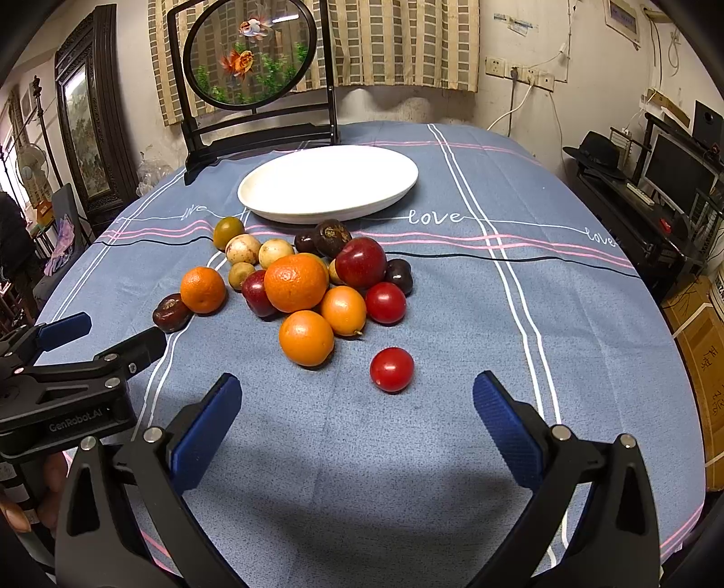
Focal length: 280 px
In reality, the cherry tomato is 3 cm wide.
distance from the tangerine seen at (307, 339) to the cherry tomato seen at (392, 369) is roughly 6 cm
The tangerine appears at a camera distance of 18 cm.
